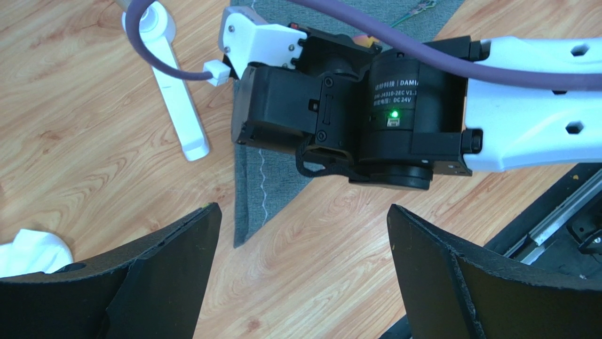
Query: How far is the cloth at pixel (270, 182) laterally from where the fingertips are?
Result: 4.5 cm to the left
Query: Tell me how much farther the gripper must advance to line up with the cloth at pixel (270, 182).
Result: approximately 15.9 cm
